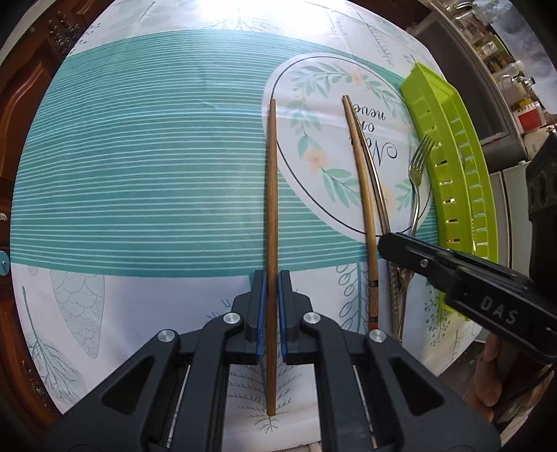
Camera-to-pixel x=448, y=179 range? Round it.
around 16 centimeters
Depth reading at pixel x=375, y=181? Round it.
around 16 centimeters
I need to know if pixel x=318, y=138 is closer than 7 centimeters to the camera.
no
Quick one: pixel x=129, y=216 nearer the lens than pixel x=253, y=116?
yes
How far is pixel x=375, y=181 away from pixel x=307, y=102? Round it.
around 9 centimeters
